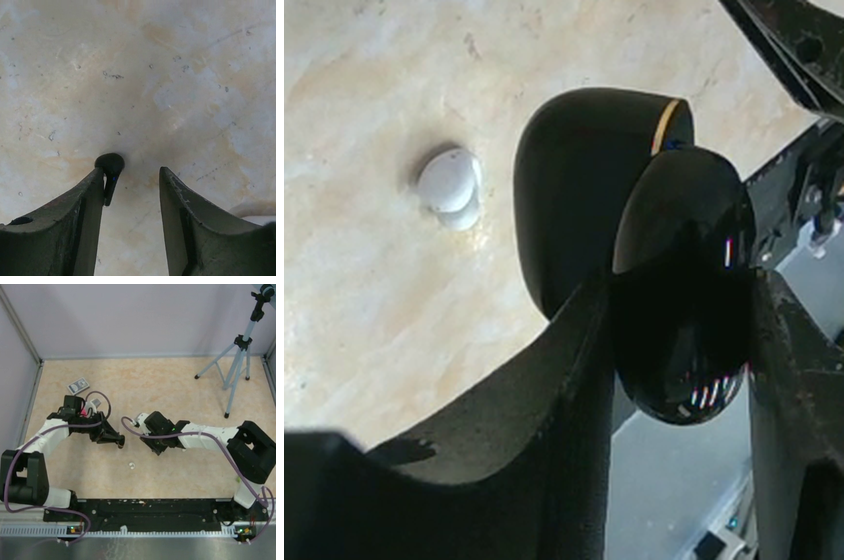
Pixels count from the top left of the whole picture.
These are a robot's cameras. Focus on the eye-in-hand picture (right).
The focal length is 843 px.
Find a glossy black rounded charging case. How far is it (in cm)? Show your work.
Location: (596, 176)
Edges: (522, 262), (636, 91)
Span in pixels = √((636 − 522)² + (262 − 91)²) = 206 px
True span ≈ 3.8 cm
Depth = focal length × true span ÷ span in pixels = 843 × 3.8 ÷ 206 = 15.6 cm
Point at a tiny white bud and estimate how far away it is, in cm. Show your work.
Location: (450, 185)
Edges: (448, 149), (448, 226)
Span in pixels = 226 − 149 = 77 px
True span ≈ 2.4 cm
Depth = focal length × true span ÷ span in pixels = 843 × 2.4 ÷ 77 = 26.3 cm
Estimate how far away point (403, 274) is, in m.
0.266
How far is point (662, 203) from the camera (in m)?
0.127
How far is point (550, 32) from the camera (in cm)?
27.1
